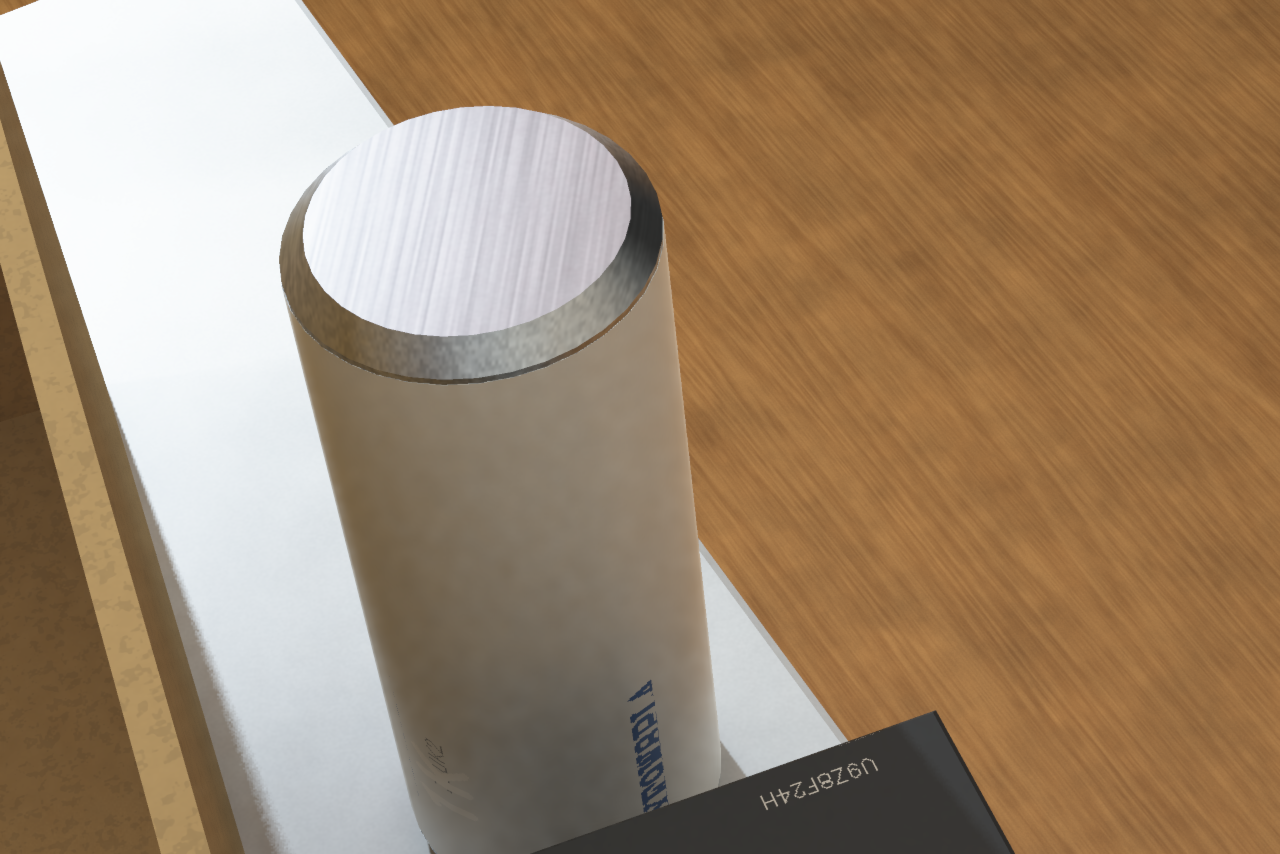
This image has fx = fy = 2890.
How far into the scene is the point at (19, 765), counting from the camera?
50 cm from the camera.

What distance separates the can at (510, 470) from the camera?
Its depth is about 39 cm.

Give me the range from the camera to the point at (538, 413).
39 cm or so.

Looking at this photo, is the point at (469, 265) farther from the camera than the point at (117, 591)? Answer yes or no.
yes

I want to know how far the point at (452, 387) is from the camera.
I'd estimate 38 cm.

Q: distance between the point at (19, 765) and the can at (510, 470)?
Estimated: 15 cm.

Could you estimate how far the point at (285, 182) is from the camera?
The point at (285, 182) sits about 60 cm away.

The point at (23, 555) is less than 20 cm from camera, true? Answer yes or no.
no

